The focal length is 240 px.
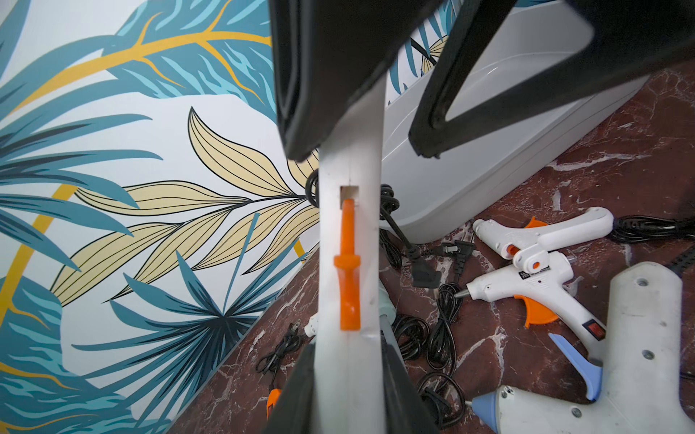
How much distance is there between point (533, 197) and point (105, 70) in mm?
628

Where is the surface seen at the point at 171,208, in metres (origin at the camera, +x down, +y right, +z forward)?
(-0.012, -0.310, 0.428)

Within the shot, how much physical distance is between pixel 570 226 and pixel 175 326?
0.653 m

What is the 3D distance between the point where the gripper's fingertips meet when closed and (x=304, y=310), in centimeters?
39.7

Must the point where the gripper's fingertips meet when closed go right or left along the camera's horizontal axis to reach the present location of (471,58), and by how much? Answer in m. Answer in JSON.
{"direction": "right", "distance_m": 0.047}

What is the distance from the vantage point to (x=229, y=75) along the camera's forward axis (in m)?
0.421

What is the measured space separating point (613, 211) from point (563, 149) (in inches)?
4.05

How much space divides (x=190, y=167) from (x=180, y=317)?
0.279 meters

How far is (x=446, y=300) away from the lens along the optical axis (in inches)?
12.59

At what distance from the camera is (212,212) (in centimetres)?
46.2

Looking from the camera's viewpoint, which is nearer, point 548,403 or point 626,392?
point 626,392

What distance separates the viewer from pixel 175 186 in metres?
0.422

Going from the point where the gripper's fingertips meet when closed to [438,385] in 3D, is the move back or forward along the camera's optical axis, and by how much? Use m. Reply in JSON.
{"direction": "forward", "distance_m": 0.179}

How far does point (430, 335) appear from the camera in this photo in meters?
0.309

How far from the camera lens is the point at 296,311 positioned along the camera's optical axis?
0.478 m

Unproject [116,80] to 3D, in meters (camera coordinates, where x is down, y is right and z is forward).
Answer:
(-0.185, -0.336, 0.353)

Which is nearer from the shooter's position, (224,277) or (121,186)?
(121,186)

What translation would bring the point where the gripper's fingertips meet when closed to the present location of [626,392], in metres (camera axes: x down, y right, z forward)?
(0.068, 0.200, 0.079)

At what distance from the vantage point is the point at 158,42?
36.6cm

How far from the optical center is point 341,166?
7.5 cm

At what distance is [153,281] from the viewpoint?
442 mm

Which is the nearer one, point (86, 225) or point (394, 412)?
point (394, 412)

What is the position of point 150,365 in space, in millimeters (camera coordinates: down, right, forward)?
(275, -386, 477)

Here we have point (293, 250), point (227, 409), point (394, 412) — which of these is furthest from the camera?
point (293, 250)

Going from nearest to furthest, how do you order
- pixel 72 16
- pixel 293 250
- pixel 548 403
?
pixel 548 403, pixel 72 16, pixel 293 250

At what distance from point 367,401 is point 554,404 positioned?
221 mm

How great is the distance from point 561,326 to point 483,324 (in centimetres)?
7.2
